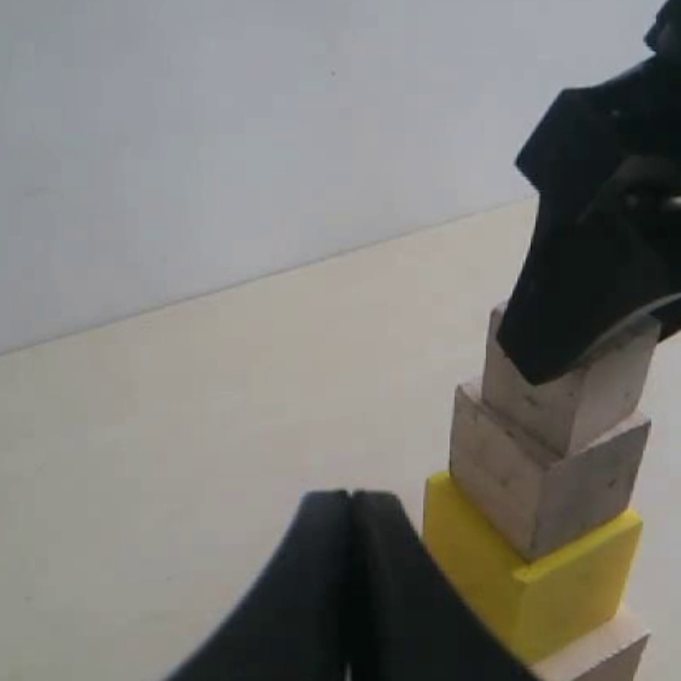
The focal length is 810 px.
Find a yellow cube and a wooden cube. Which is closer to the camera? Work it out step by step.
Yellow cube: pixel (538, 604), depth ≈ 30.7 cm
Wooden cube: pixel (541, 496), depth ≈ 27.9 cm
Comparison: 27.9 < 30.7
Answer: wooden cube
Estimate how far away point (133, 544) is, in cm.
48.8
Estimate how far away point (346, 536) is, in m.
0.099
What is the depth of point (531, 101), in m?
0.774
